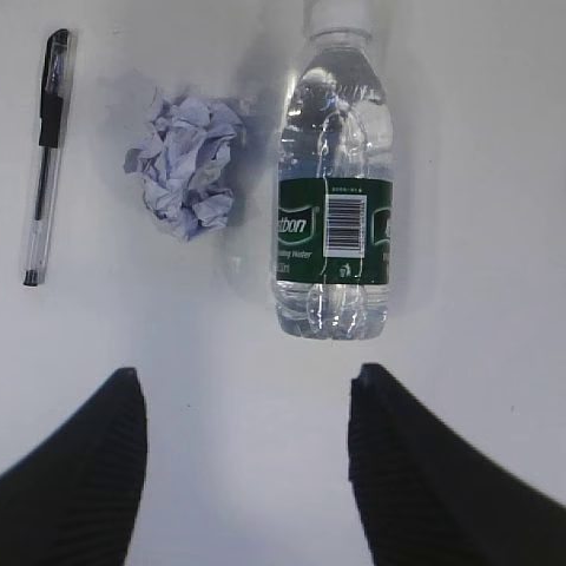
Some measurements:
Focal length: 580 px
From the end effector fingertips to the white cap it is 23.7 centimetres.
